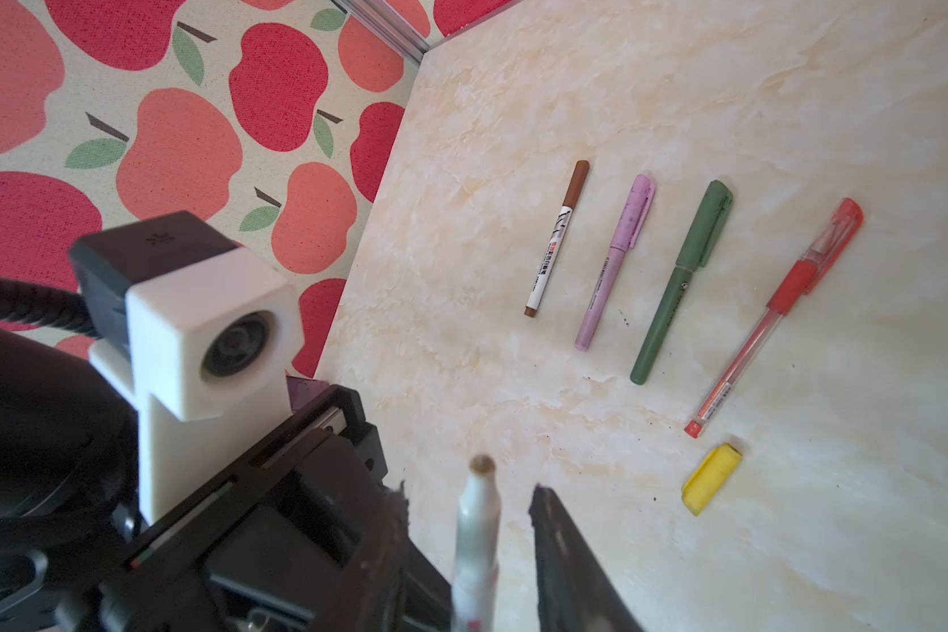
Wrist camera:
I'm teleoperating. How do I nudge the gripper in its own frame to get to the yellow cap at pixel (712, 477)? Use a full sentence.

In the end effector's own frame, reaching the yellow cap at pixel (712, 477) takes a move of 14.1 cm right, 10.0 cm down and 8.7 cm forward.

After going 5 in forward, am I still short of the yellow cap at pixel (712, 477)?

No

